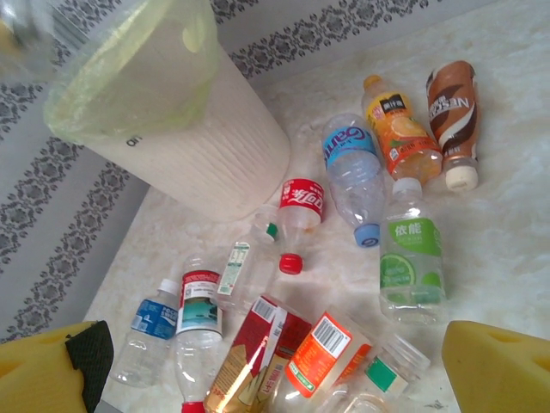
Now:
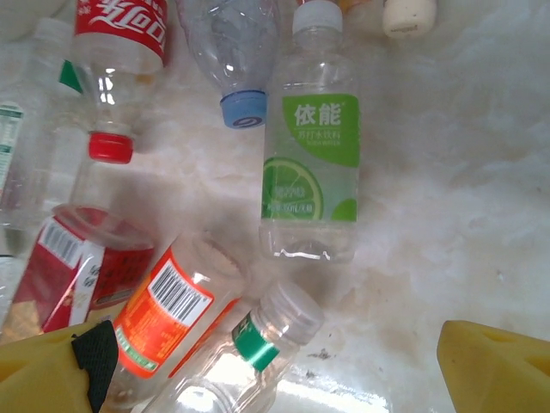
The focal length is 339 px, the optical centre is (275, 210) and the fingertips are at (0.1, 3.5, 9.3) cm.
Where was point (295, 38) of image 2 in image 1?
[394, 196]
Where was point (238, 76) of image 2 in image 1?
[364, 221]
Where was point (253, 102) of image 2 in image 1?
[372, 229]
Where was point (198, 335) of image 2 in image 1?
[342, 368]
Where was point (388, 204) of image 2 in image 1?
[471, 288]
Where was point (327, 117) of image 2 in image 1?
[413, 230]
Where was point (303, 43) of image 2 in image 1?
[399, 198]
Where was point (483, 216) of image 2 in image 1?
[546, 291]
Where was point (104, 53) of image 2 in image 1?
[292, 216]
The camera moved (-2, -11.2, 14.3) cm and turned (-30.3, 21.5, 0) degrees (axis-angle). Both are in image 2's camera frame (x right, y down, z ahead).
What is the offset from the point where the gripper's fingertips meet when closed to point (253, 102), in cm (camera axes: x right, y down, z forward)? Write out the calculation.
Match in image 1: (372, 229)
Lens distortion: small
With the camera's turn undone = (372, 229) rotated by (30.3, -21.5, 0) degrees = (243, 37)
Parallax in y = 37 - 102 = -65 px
Pixels from centre = 37 - 210 = -173 px
Depth = (focal length · move down - pixels from centre · move ahead) / parallax = (339 · (-11.2) - (-173) · 14.3) / (-65) = (-3796.8 - (-2473.9)) / (-65) = -1322.9 / (-65) = 20.4 cm
Right of the camera = (x - centre x) · depth / focal length = (253 - 275) · 20.4 / 339 = -1.3 cm
Down from the camera = (y - centre y) · depth / focal length = (102 - 210) · 20.4 / 339 = -6.5 cm
From the fingertips = (right, down, depth) - fingertips = (-1.3, -6.5, 20.4) - (0.1, 3.5, 9.3) = (-1.4, -10.0, 11.1) cm
Would the fingertips close on that exact spot? no
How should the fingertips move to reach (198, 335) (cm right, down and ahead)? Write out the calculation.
Match in image 1: (342, 368)
Lens distortion: small
With the camera's turn undone = (342, 368) rotated by (30.3, -21.5, 0) degrees = (210, 176)
Parallax in y = 176 - 335 = -159 px
Pixels from centre = 176 - 210 = -34 px
Depth = (focal length · move down - pixels from centre · move ahead) / parallax = (339 · (-11.2) - (-34) · 14.3) / (-159) = (-3796.8 - (-486.2)) / (-159) = -3310.6 / (-159) = 20.8 cm
Right of the camera ≈ -4.8 cm
Down from the camera ≈ 7.8 cm
From the fingertips = (right, down, depth) - fingertips = (-4.8, 7.8, 20.8) - (0.1, 3.5, 9.3) = (-4.9, 4.3, 11.5) cm
Would the fingertips close on that exact spot? no
